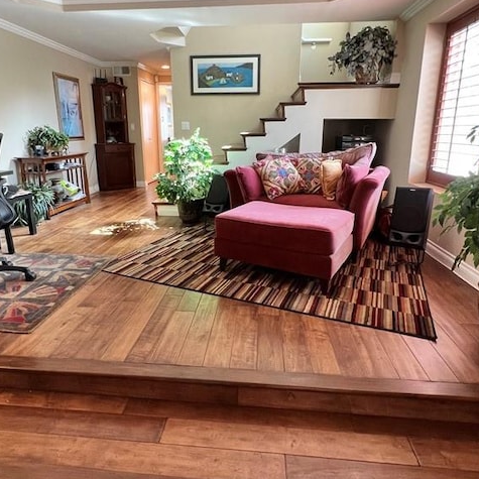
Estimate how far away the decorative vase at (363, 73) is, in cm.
385.4
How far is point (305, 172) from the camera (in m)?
3.131
